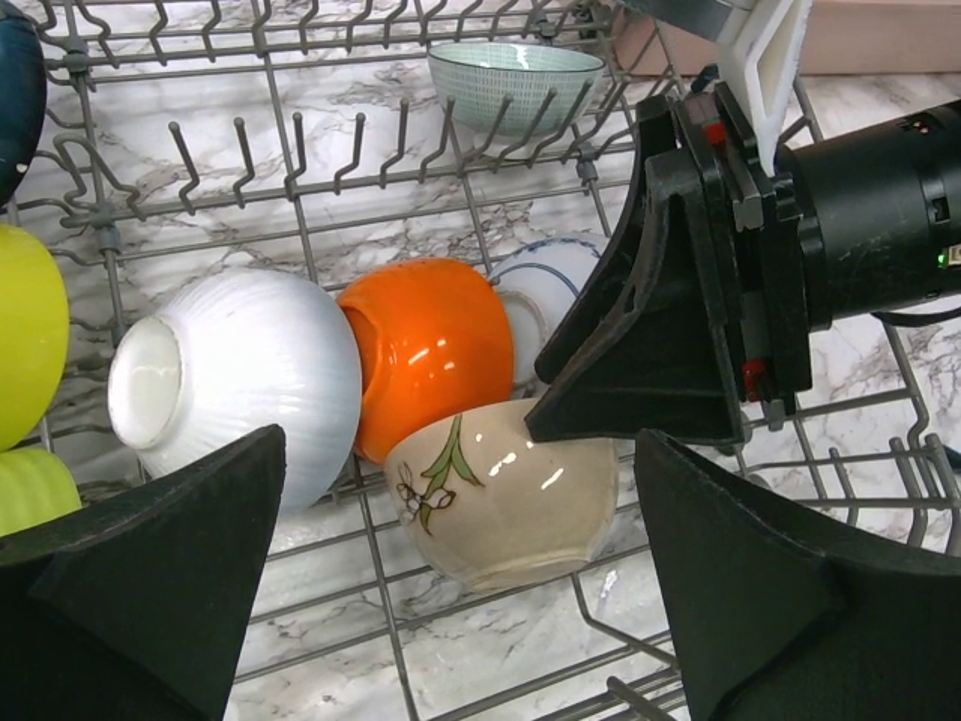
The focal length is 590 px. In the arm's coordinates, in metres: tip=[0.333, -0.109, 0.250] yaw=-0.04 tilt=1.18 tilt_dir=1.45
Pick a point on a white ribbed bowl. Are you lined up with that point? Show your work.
White ribbed bowl: pixel (251, 349)
Going straight down, the gripper lands at: (416, 485)
Gap right in the image ≈ -0.070 m
Gap up in the image ≈ 0.050 m
Image right, in the arm's axes = (cos(yaw), sin(yaw)) = (cos(-0.04), sin(-0.04)) = (0.999, -0.040)
Image up, in the arm's axes = (-sin(yaw), cos(yaw)) = (0.040, 0.999)
Move = gap right · image right + gap up · image up = -0.070 · (0.999, -0.040) + 0.050 · (0.040, 0.999) = (-0.068, 0.053) m
Goal = tip + move = (0.333, -0.109) + (-0.068, 0.053) = (0.265, -0.056) m
Distance to move = √((-0.068)² + 0.053²) = 0.086 m
Lined up (within 0.02 m)? 0.086 ≥ 0.02, so no
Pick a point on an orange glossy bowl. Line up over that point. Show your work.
Orange glossy bowl: pixel (428, 319)
Going straight down, the gripper lands at: (416, 485)
Gap right in the image ≈ 0.002 m
Gap up in the image ≈ 0.074 m
Image right, in the arm's axes = (cos(yaw), sin(yaw)) = (cos(-0.04), sin(-0.04)) = (0.999, -0.040)
Image up, in the arm's axes = (-sin(yaw), cos(yaw)) = (0.040, 0.999)
Move = gap right · image right + gap up · image up = 0.002 · (0.999, -0.040) + 0.074 · (0.040, 0.999) = (0.005, 0.074) m
Goal = tip + move = (0.333, -0.109) + (0.005, 0.074) = (0.338, -0.035) m
Distance to move = √(0.005² + 0.074²) = 0.074 m
Lined up already (within 0.02 m)? 0.074 ≥ 0.02, so no
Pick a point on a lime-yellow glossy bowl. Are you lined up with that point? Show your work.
Lime-yellow glossy bowl: pixel (35, 316)
Going straight down, the gripper lands at: (416, 485)
Gap right in the image ≈ -0.168 m
Gap up in the image ≈ 0.069 m
Image right, in the arm's axes = (cos(yaw), sin(yaw)) = (cos(-0.04), sin(-0.04)) = (0.999, -0.040)
Image up, in the arm's axes = (-sin(yaw), cos(yaw)) = (0.040, 0.999)
Move = gap right · image right + gap up · image up = -0.168 · (0.999, -0.040) + 0.069 · (0.040, 0.999) = (-0.165, 0.076) m
Goal = tip + move = (0.333, -0.109) + (-0.165, 0.076) = (0.168, -0.033) m
Distance to move = √((-0.165)² + 0.076²) = 0.182 m
Lined up (within 0.02 m)? 0.182 ≥ 0.02, so no
